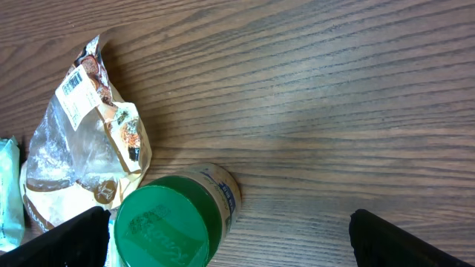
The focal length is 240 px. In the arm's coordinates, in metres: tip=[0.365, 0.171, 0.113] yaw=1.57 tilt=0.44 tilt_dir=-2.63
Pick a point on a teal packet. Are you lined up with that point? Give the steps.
Teal packet: pixel (15, 204)
Spot straight below the gripper: (266, 166)
Offset right in the picture ≈ -0.279 m
Offset up in the picture ≈ -0.055 m
Picture right, in the arm's axes = (cos(yaw), sin(yaw)) = (cos(1.57), sin(1.57)) = (0.001, 1.000)
Picture up, in the arm's axes = (-sin(yaw), cos(yaw)) = (-1.000, 0.001)
Move = offset right × picture right + offset up × picture up = -0.279 × (0.001, 1.000) + (-0.055) × (-1.000, 0.001) = (0.055, -0.279) m
Goal = tip + move = (0.365, 0.171) + (0.055, -0.279) = (0.420, -0.108) m
Distance to move = √(0.055² + (-0.279)²) = 0.284 m
Lined up (within 0.02 m)? 0.284 ≥ 0.02, so no
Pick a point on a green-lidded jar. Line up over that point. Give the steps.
Green-lidded jar: pixel (177, 214)
Spot straight below the gripper: (266, 166)
Offset right in the picture ≈ -0.045 m
Offset up in the picture ≈ -0.016 m
Picture right, in the arm's axes = (cos(yaw), sin(yaw)) = (cos(1.57), sin(1.57)) = (0.001, 1.000)
Picture up, in the arm's axes = (-sin(yaw), cos(yaw)) = (-1.000, 0.001)
Move = offset right × picture right + offset up × picture up = -0.045 × (0.001, 1.000) + (-0.016) × (-1.000, 0.001) = (0.016, -0.045) m
Goal = tip + move = (0.365, 0.171) + (0.016, -0.045) = (0.381, 0.126) m
Distance to move = √(0.016² + (-0.045)²) = 0.048 m
Lined up to begin with (within 0.02 m)? 0.048 ≥ 0.02, so no
